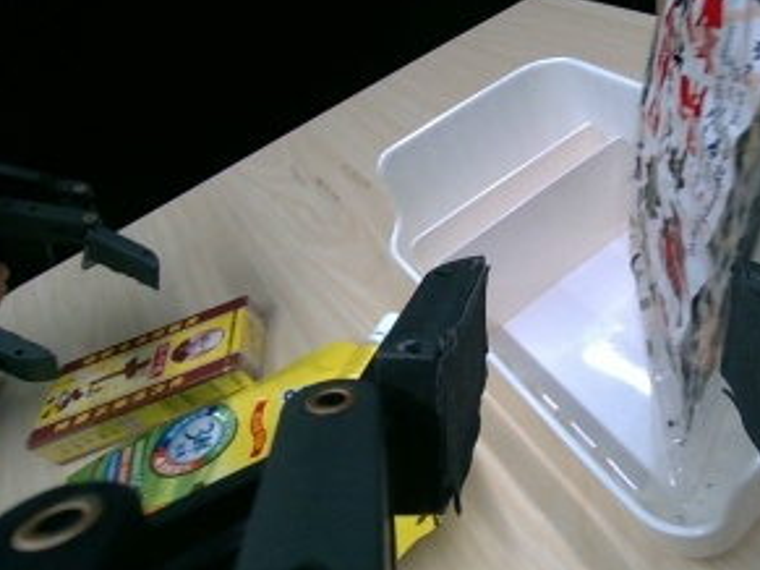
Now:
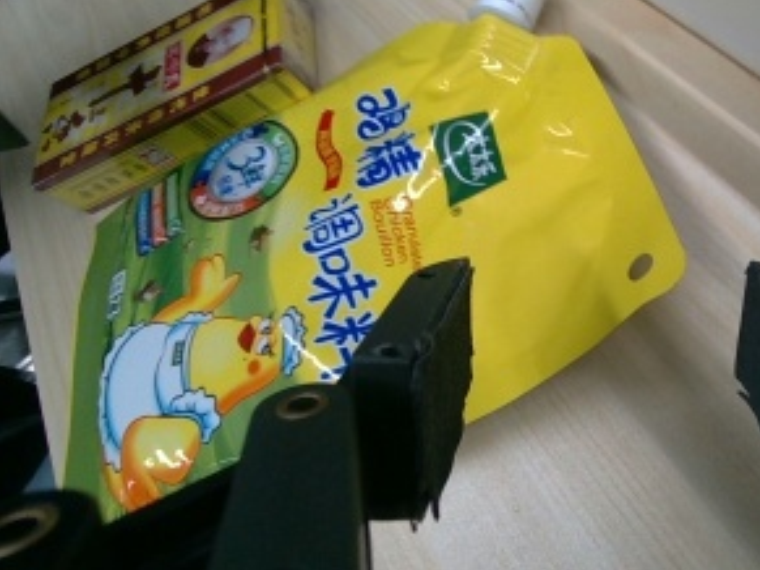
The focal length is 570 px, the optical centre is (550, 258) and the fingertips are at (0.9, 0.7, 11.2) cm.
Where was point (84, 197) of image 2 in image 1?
[63, 453]
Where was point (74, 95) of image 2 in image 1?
[78, 375]
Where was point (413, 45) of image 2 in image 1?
[328, 357]
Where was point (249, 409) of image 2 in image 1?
out of view
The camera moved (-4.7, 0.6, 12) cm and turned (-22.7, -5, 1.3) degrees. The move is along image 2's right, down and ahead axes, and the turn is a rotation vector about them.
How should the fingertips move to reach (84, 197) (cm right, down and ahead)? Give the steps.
Match in image 1: (63, 453)
Lens distortion: small
Corrected for the turn = (63, 453) rotated by (22.7, 5, -1.3) degrees = (167, 224)
Shift in x = 167 - 84 = 83 px
Pixels from centre = 167 - 550 = -383 px
Depth = (focal length * move right - pixels from centre * move ahead) / shift = (570 * (-4.7) - (-383) * 12) / 83 = (-2679 - (-4596)) / 83 = 1917 / 83 = 23.1 cm
Right of the camera: about -19.1 cm
Down from the camera: about -2.5 cm
Offset = (right, down, depth) - fingertips = (-19.1, -2.5, 23.1) - (0.9, 0.7, 11.2) = (-20.0, -3.2, 11.9) cm
Between the fingers? no
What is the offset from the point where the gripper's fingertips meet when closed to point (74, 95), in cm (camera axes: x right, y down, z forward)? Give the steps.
Match in image 1: (78, 375)
Lens distortion: small
Corrected for the turn = (78, 375) rotated by (22.7, 5, -1.3) degrees = (158, 155)
Shift in x = 158 - 74 = 84 px
Pixels from centre = 158 - 550 = -392 px
Depth = (focal length * move right - pixels from centre * move ahead) / shift = (570 * (-4.7) - (-392) * 12) / 84 = (-2679 - (-4704)) / 84 = 2025 / 84 = 24.1 cm
Right of the camera: about -20.4 cm
Down from the camera: about -7.0 cm
Offset = (right, down, depth) - fingertips = (-20.4, -7.0, 24.1) - (0.9, 0.7, 11.2) = (-21.3, -7.7, 12.9) cm
Between the fingers? no
